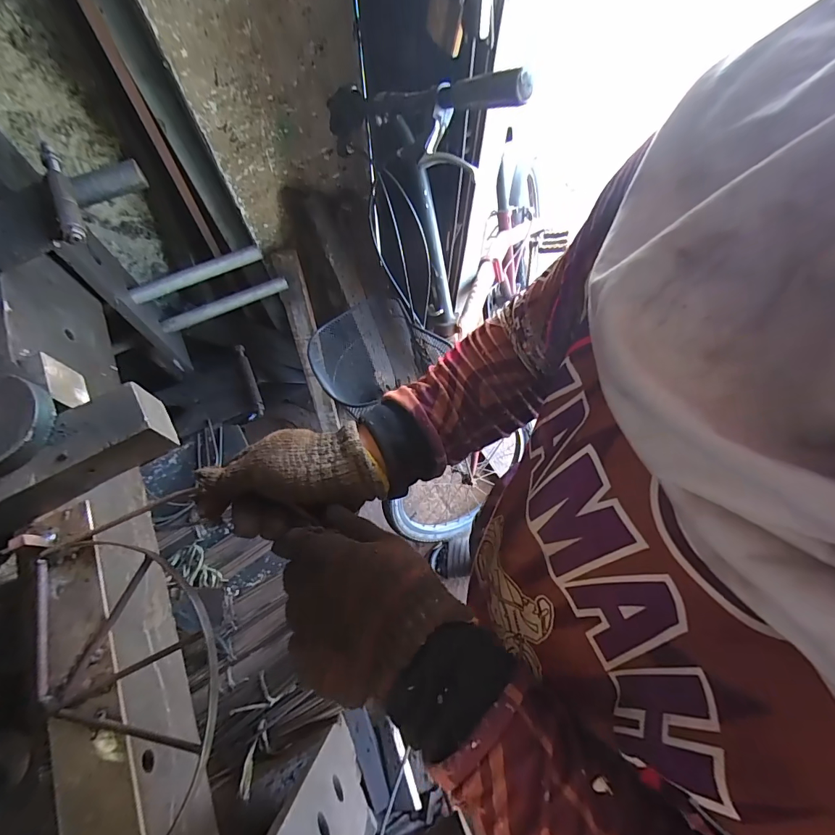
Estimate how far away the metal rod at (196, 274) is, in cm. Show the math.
Opposite edges: (132, 298), (261, 250)
Actual size ≈ 24.4 cm
Size in the image = √((261 - 132)² + (298 - 250)²) = 138 px
Focal length ≈ 410 px
Distance = focal length · actual size / size in the image = 410 · 24.4 / 138 = 72.5 cm
